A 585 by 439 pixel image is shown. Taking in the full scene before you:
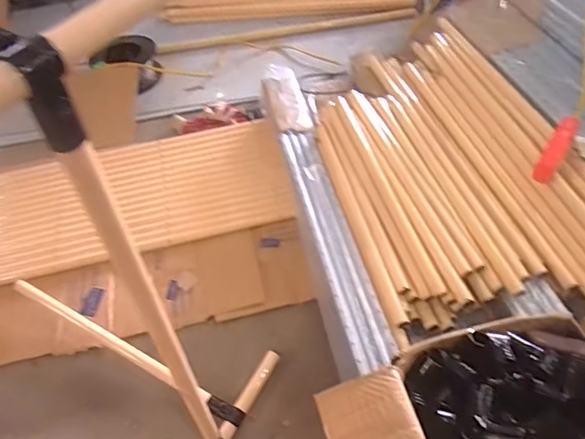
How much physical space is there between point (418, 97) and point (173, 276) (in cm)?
79.8

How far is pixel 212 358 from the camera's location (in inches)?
42.20

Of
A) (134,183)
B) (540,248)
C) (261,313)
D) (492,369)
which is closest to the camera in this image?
(492,369)

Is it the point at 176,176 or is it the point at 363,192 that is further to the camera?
the point at 176,176

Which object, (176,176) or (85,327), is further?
(176,176)

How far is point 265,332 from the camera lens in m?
1.12

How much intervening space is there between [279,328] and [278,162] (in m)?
0.56

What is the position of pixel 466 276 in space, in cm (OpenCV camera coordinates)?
(33.1, 10.9, 97.5)

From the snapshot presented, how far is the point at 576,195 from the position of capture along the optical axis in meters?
1.06

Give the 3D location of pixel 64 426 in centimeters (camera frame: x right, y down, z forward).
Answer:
(-51.4, 46.7, 110.7)

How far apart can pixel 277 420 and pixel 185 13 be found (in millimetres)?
1502

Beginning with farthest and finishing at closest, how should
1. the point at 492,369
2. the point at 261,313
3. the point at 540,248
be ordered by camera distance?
1. the point at 261,313
2. the point at 540,248
3. the point at 492,369

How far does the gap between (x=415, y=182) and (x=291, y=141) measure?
1.107 ft

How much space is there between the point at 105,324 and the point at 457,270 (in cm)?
78.9

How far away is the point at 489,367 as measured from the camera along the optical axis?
77.9cm

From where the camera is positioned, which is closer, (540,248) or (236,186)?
(540,248)

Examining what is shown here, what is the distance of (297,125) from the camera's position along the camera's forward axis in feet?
4.47

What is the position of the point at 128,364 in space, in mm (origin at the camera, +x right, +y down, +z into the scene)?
(-376, 330, 1128)

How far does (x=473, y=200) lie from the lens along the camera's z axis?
113.2cm

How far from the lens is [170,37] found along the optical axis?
183.6 cm

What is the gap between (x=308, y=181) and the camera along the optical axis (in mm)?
1219

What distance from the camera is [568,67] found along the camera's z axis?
1.21m

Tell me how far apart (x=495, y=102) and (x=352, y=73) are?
0.49 meters
